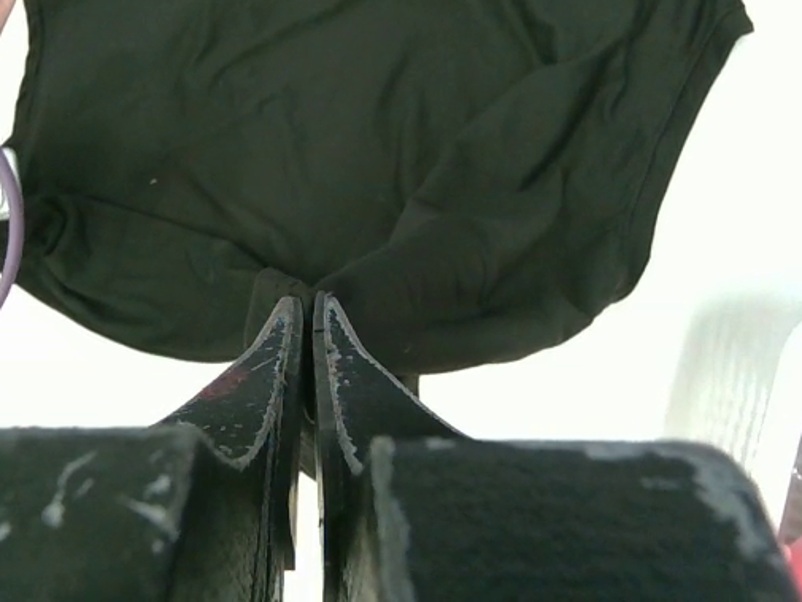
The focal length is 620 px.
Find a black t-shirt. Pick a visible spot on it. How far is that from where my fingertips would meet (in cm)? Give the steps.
Where the fingertips would meet: pixel (311, 310), depth: about 14.9 cm
Black t-shirt: pixel (375, 78), depth: about 48.4 cm
Forward = object depth - fingertip depth = 48.4 - 14.9 = 33.5 cm
Right of the fingertips: about 4.1 cm
Down from the fingertips: about -13.5 cm
Distance = sqrt(forward^2 + right^2 + down^2) = sqrt(33.5^2 + 4.1^2 + (-13.5)^2) = 36.3 cm
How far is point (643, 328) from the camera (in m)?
0.382
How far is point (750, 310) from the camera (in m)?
0.366
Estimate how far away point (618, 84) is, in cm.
41.8
